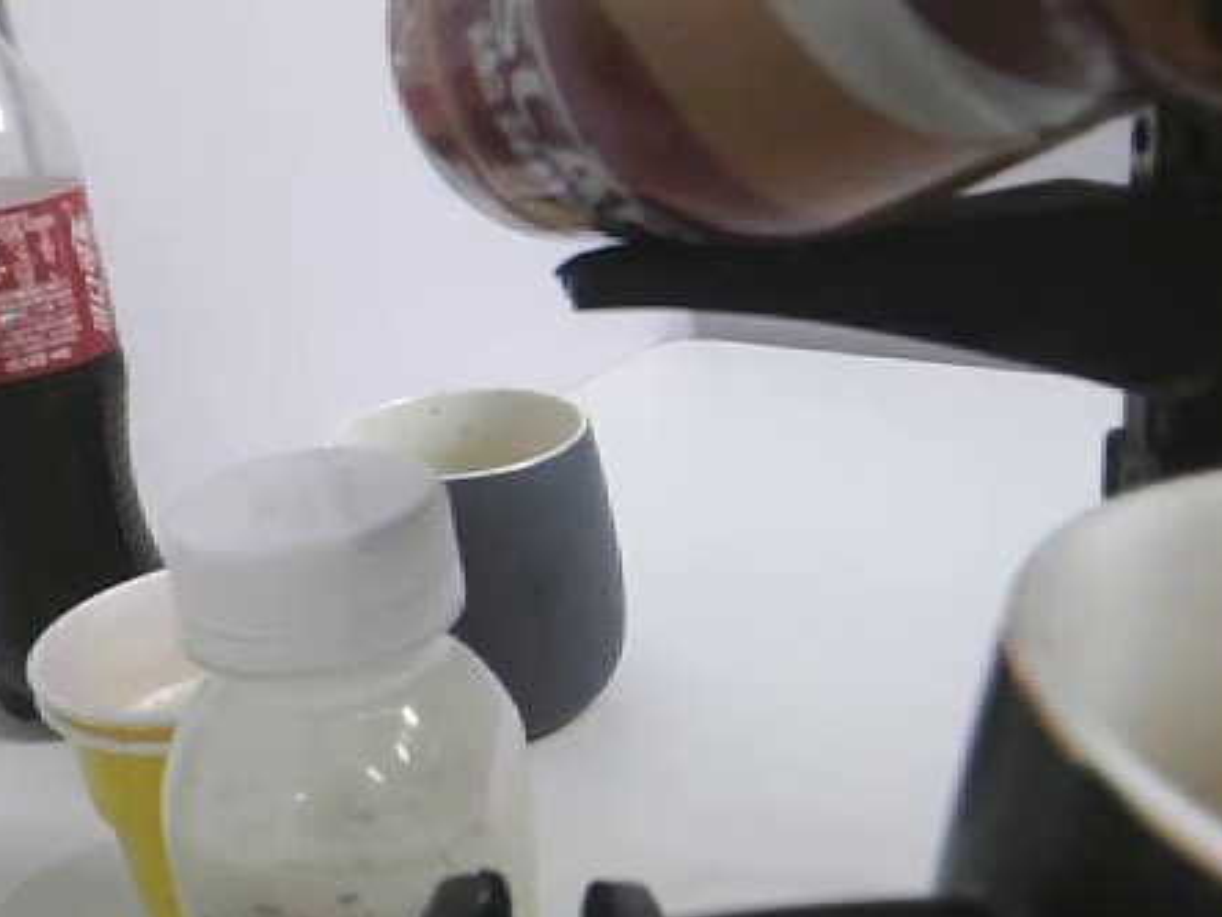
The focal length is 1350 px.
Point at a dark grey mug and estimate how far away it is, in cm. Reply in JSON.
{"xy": [499, 538], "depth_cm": 36.3}
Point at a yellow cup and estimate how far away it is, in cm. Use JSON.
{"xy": [141, 744], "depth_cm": 26.5}
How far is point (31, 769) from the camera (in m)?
0.403
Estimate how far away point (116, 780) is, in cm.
27.4
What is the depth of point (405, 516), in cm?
17.9
